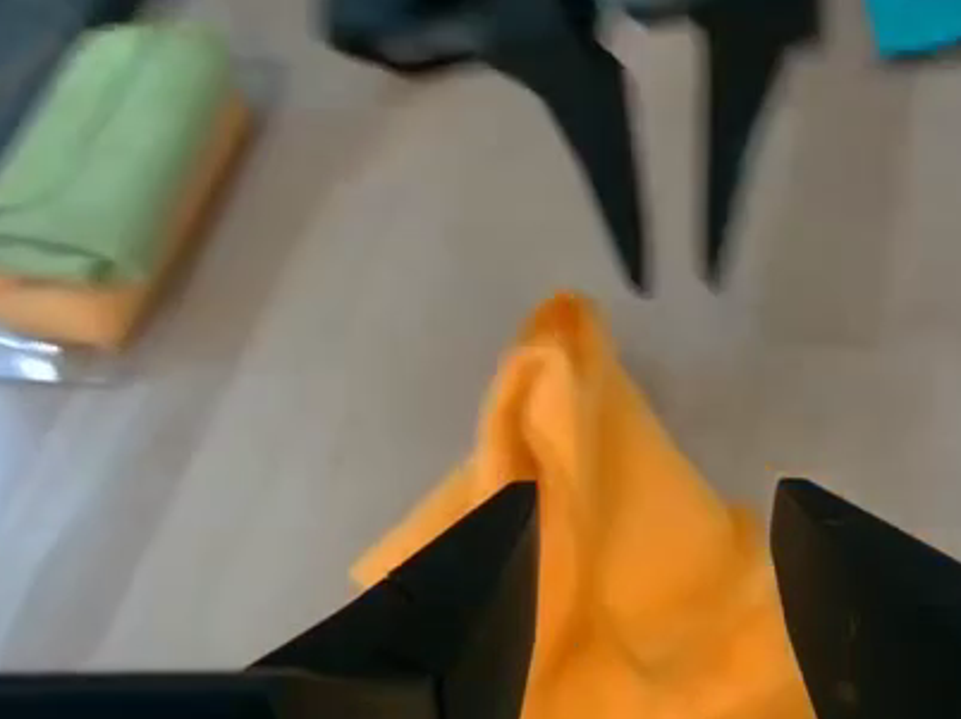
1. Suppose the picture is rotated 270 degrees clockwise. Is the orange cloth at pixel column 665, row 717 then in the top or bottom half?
top
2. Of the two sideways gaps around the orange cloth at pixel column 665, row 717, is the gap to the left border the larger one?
yes
